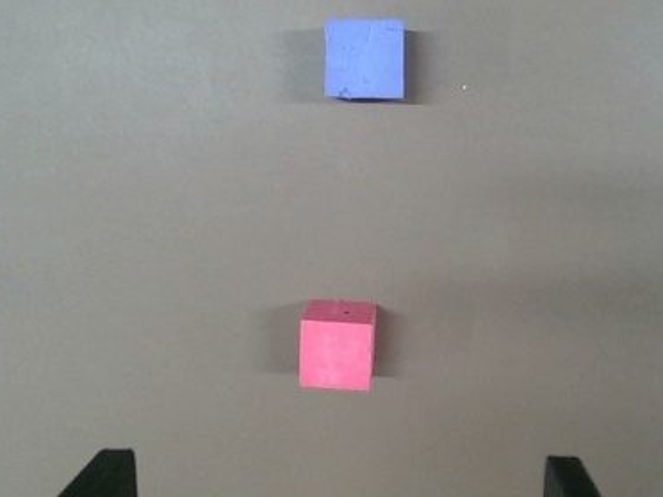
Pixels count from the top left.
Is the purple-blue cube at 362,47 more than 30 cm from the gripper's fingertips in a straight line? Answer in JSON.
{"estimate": true}
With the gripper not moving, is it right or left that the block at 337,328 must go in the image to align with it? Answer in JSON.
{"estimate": "right"}
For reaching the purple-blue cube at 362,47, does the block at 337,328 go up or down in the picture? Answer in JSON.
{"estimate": "up"}
